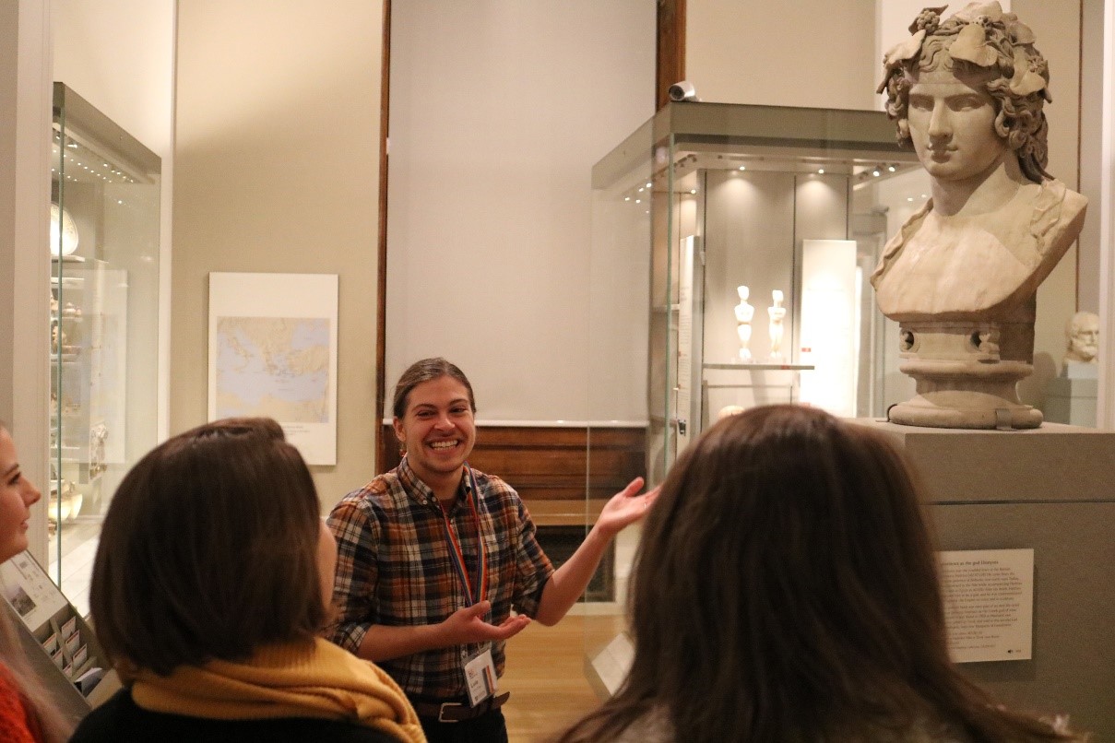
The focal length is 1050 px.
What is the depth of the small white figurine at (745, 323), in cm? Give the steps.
Endpoints: (744, 285), (744, 362)
Real span ≈ 33.1 cm
Span in pixels = 362 - 285 = 77 px
Distance = focal length * real span / span in pixels = 1050 * 33.1 / 77 = 451.4 cm
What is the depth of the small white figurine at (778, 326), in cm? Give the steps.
Endpoints: (777, 289), (776, 363)
Real span ≈ 32.2 cm
Span in pixels = sqrt((777 - 776)^2 + (363 - 289)^2) = 74 px
Distance = focal length * real span / span in pixels = 1050 * 32.2 / 74 = 456.9 cm
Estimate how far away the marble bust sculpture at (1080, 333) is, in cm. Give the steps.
Endpoints: (1084, 311), (1082, 362)
Real span ≈ 26.8 cm
Span in pixels = sqrt((1084 - 1082)^2 + (362 - 311)^2) = 51 px
Distance = focal length * real span / span in pixels = 1050 * 26.8 / 51 = 551.8 cm
